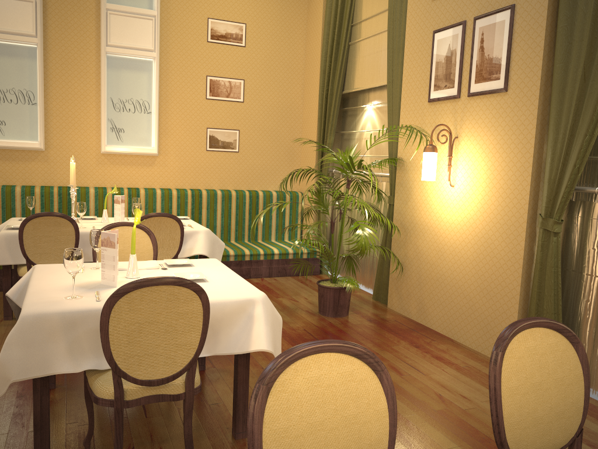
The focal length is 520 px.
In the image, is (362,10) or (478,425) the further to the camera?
(362,10)

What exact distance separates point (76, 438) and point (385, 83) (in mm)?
4377

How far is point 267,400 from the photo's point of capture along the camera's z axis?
4.22 ft

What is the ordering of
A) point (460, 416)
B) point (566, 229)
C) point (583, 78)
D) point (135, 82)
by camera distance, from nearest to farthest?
1. point (460, 416)
2. point (583, 78)
3. point (566, 229)
4. point (135, 82)

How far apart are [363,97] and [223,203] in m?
2.20

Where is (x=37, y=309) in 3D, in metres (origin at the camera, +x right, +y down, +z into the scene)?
(-1.11, 0.36, 2.21)

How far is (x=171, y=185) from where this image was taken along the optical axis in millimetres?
6570

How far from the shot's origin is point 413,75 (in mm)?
4862

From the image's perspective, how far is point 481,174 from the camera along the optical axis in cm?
406

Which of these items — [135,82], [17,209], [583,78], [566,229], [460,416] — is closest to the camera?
[460,416]

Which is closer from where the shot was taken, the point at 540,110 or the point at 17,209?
the point at 540,110

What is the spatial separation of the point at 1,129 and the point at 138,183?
158 centimetres

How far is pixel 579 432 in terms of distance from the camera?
1.72 m

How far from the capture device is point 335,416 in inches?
53.2

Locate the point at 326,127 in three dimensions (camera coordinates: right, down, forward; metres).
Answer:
(0.34, -1.22, 6.49)

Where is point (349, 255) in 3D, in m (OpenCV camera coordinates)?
(0.51, 0.31, 5.20)

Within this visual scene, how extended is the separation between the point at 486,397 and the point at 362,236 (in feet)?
5.79

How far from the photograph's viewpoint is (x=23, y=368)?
2111mm

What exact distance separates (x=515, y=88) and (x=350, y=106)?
2.87m

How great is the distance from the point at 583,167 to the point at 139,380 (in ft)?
9.67

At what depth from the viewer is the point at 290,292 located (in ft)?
18.7

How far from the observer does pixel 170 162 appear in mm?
6530

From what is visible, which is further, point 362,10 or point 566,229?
point 362,10
